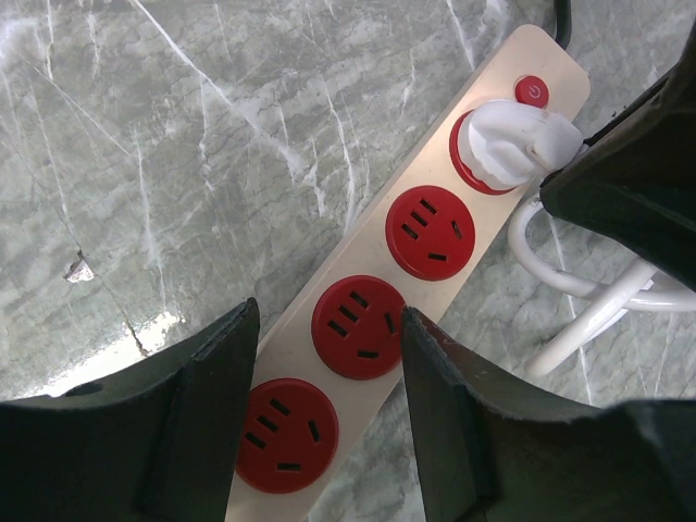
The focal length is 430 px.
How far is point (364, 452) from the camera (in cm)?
17.6
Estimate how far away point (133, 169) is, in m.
0.167
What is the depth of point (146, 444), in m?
0.066
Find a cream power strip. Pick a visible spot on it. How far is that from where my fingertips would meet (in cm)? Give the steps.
Where the fingertips would meet: at (329, 314), depth ≈ 14.9 cm
Cream power strip: at (327, 370), depth ≈ 14.7 cm
Forward = object depth - fingertip depth = 14.7 - 14.9 = -0.2 cm
Right of the fingertips ≈ -0.1 cm
Down from the fingertips ≈ 1.9 cm
Straight-line distance = √(forward² + right² + down²) = √((-0.2)² + (-0.1)² + 1.9²) = 1.9 cm
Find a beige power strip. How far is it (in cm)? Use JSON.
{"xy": [527, 53], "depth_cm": 18.6}
